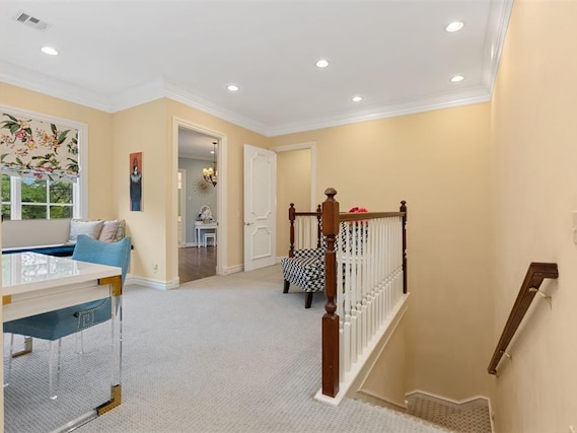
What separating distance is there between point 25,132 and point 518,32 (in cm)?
494

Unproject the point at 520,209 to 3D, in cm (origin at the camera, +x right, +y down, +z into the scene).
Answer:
(152, -5, 192)

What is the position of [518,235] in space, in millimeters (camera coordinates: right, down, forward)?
(1544, 130, 1972)

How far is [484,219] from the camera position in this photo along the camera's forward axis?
149 inches

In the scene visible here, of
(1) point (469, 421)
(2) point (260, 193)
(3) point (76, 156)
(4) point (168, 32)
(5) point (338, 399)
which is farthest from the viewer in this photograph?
(2) point (260, 193)

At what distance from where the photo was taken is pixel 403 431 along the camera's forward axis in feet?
4.59

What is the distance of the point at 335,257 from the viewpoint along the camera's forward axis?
5.62 ft

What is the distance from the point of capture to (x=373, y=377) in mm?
2245

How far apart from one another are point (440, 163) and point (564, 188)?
10.5 feet

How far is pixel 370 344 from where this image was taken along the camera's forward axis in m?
2.22

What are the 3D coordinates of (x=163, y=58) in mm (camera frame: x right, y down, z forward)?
(-1304, -1660, 3228)

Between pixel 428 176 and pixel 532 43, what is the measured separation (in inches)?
106

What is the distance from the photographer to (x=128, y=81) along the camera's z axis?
12.5 feet

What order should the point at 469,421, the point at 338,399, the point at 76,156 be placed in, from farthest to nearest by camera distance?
the point at 76,156 > the point at 469,421 > the point at 338,399

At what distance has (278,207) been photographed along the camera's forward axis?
583 cm

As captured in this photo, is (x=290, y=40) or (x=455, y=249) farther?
(x=455, y=249)

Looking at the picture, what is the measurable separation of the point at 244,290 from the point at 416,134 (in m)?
3.18

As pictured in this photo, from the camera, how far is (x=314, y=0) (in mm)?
2321

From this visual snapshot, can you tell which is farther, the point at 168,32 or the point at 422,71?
the point at 422,71

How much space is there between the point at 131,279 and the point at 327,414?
11.6 ft

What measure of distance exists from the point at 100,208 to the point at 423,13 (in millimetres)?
4441

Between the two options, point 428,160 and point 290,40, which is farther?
point 428,160

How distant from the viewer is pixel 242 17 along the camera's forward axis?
2.54m
